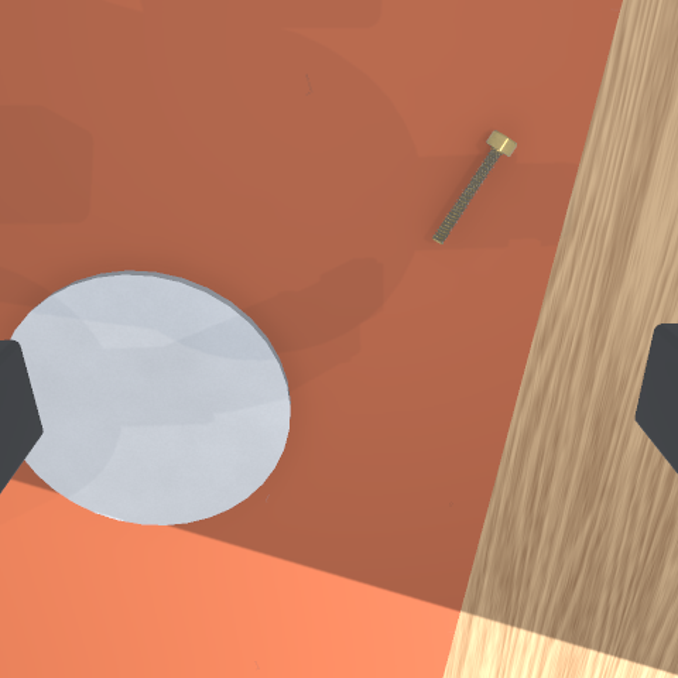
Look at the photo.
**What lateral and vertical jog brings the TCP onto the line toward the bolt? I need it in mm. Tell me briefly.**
I'd say 45 mm to the right and 22 mm up.

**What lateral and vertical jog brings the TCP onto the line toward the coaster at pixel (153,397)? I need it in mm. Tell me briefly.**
I'd say 57 mm to the left and 56 mm down.

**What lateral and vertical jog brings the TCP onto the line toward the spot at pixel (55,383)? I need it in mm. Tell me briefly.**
I'd say 88 mm to the left and 51 mm down.

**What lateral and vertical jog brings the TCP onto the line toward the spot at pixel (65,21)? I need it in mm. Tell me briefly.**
I'd say 69 mm to the left and 53 mm up.

